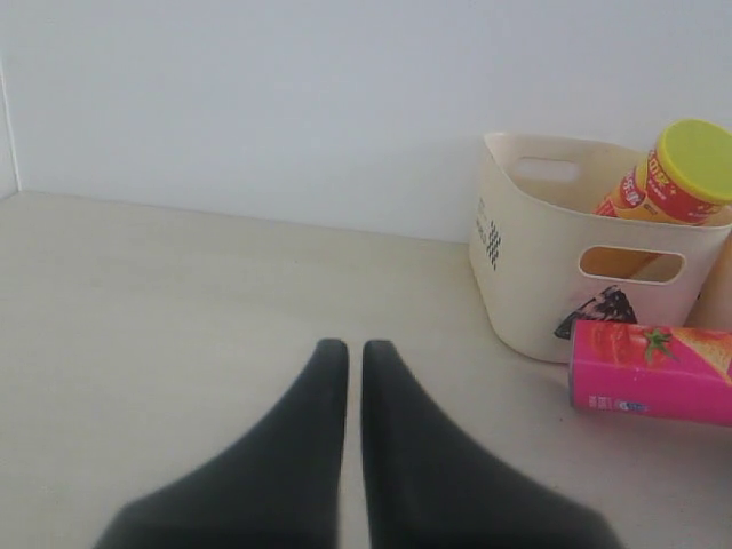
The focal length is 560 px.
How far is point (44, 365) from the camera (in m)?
0.398
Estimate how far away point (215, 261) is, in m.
0.558
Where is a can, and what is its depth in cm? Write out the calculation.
Location: (629, 368)
Opposite edges: (648, 415), (658, 327)
Span in the image = √((658 − 648)² + (415 − 327)²) = 89 px
Real span ≈ 5.4 cm
Distance = focal length × real span ÷ span in the image = 560 × 5.4 ÷ 89 = 34.0 cm
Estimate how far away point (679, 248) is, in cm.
37.6
